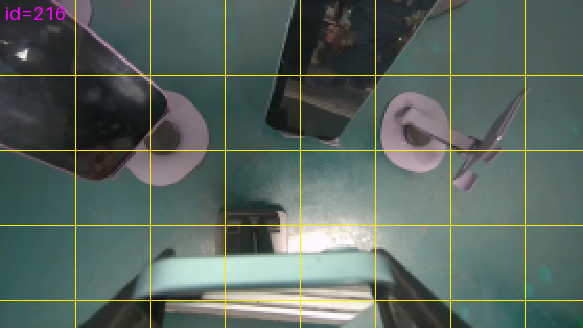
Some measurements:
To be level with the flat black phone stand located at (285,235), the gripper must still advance 92 mm.
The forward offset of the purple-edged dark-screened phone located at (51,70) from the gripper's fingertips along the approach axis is 54 mm.
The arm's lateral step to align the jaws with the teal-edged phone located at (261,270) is 2 mm to the left.
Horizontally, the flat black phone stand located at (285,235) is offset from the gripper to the right.
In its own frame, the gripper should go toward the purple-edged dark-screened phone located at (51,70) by 112 mm to the left and 67 mm up.
